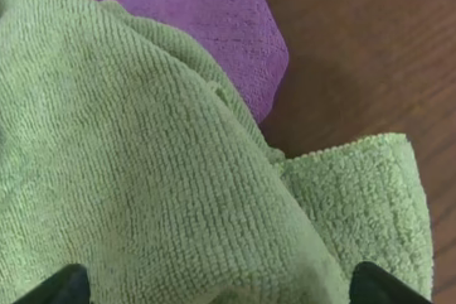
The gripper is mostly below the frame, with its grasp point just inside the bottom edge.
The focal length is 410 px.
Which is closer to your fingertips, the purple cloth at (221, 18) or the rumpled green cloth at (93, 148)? the rumpled green cloth
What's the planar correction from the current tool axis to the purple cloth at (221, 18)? right by 0.3 cm and up by 4.4 cm
